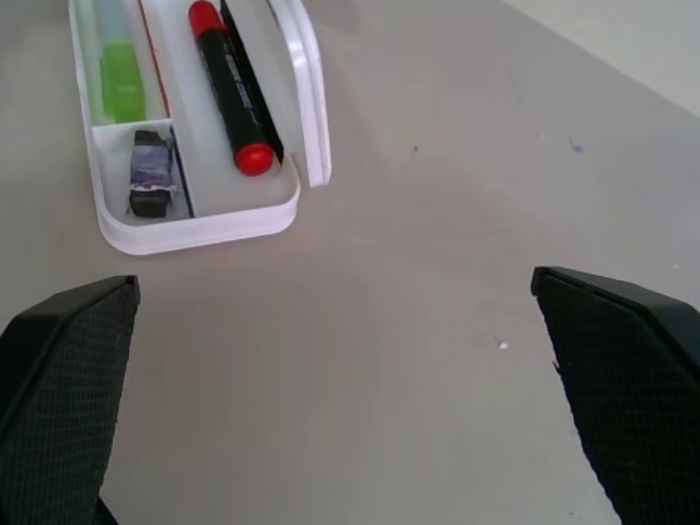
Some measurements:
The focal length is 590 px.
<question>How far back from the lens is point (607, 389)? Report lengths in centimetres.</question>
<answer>8.5</answer>
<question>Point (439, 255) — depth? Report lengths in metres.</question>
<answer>0.282</answer>
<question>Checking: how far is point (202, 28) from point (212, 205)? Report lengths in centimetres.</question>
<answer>11.1</answer>
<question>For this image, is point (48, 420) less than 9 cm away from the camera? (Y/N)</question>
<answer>Y</answer>
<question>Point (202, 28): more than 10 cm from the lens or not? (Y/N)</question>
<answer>Y</answer>
